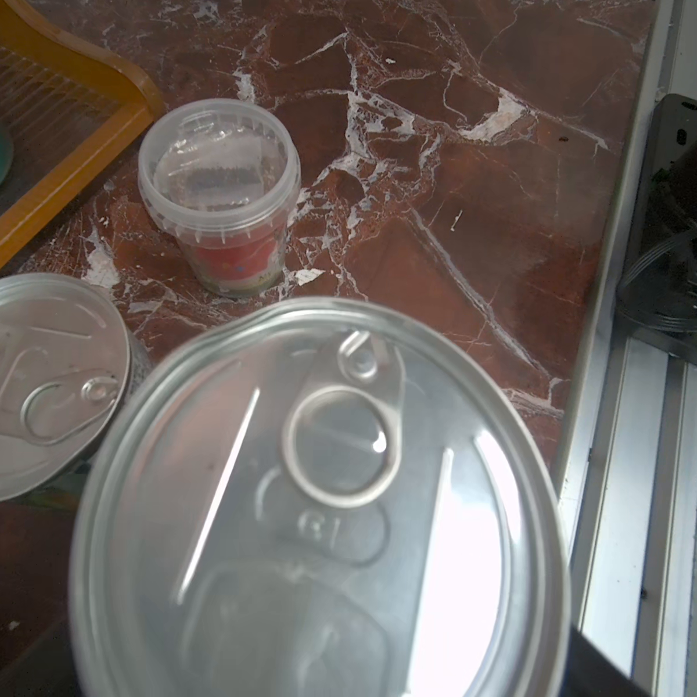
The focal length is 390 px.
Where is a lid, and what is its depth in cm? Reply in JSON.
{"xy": [408, 548], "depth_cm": 6.6}
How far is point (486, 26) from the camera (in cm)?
32.8
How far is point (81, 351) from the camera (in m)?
0.138
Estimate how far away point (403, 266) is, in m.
0.228
